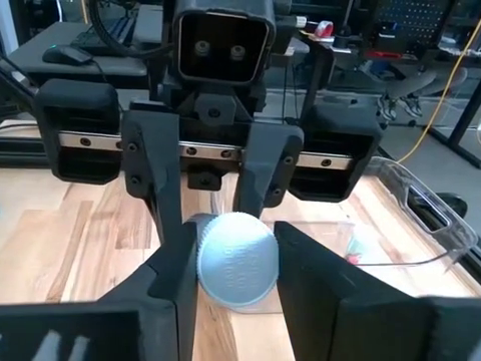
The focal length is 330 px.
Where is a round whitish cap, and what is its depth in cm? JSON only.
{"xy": [236, 260], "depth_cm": 9.2}
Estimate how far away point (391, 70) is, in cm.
270.3
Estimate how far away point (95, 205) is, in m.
0.449
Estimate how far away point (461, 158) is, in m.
2.532
